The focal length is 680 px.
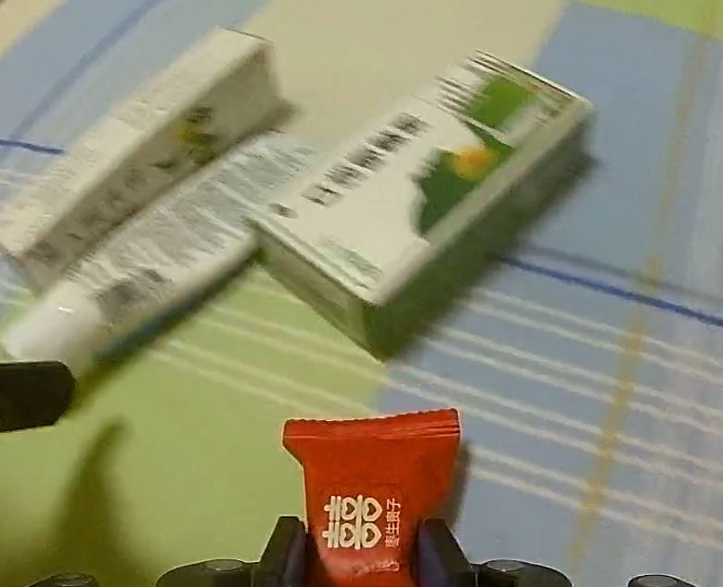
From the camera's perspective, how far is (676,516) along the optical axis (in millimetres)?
173

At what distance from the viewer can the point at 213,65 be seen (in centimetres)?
25.2

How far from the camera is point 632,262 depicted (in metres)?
0.226

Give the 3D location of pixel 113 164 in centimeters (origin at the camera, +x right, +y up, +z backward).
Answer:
(-8.4, 4.6, -22.6)

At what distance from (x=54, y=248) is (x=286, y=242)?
0.082 m

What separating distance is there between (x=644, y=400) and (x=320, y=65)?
203 millimetres

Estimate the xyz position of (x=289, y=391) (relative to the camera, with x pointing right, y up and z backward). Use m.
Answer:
(-0.022, -0.030, -0.210)

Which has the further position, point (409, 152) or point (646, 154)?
point (646, 154)

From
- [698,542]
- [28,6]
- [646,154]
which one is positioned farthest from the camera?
[28,6]

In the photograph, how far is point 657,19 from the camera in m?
0.311

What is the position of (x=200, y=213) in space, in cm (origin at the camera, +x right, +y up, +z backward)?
(-5.8, 2.9, -24.5)

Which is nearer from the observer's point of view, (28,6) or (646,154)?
(646,154)

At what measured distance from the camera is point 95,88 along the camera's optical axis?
1.052ft

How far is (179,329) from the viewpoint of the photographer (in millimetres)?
229

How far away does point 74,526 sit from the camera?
0.190m

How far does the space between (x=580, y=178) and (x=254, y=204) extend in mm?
120

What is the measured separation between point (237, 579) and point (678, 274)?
186 mm

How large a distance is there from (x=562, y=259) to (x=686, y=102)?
112mm

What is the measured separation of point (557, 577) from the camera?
0.089 meters

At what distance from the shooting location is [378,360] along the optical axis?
214mm

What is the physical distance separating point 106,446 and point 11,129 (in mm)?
195

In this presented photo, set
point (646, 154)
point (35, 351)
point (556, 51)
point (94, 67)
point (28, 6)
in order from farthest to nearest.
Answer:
point (28, 6)
point (94, 67)
point (556, 51)
point (646, 154)
point (35, 351)

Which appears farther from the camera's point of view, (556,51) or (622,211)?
(556,51)
